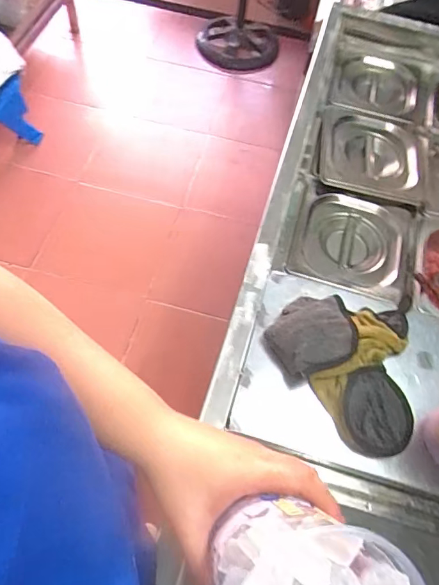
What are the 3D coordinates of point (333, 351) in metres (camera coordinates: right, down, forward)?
(0.112, 0.059, 0.451)

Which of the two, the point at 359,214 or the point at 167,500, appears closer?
the point at 167,500

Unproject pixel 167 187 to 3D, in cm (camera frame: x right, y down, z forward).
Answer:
(-20.8, -42.2, 183.6)

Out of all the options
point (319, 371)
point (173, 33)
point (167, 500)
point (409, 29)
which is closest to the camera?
point (167, 500)

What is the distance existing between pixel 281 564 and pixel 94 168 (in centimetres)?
175.7

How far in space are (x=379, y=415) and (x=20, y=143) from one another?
1690 mm

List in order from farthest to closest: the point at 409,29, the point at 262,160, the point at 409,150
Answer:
the point at 262,160, the point at 409,29, the point at 409,150

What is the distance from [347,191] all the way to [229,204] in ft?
3.65

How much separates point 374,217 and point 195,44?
6.179ft

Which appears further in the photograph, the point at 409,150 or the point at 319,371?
the point at 409,150

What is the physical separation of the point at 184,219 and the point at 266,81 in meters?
0.91

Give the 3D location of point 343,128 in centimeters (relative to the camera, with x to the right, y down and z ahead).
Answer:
(20.2, -26.5, 73.9)

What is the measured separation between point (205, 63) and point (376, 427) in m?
2.07

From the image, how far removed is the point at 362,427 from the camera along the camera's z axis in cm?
43.9

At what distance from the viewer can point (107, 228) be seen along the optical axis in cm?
180.3

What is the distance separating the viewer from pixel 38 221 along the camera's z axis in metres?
1.83

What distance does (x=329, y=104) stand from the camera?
0.77 metres

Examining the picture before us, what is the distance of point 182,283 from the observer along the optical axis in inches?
69.62

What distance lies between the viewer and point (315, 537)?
257 mm

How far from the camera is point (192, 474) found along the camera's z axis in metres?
0.31

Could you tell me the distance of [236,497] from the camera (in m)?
0.30

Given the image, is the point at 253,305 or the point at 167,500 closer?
the point at 167,500

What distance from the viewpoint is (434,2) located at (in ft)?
2.88
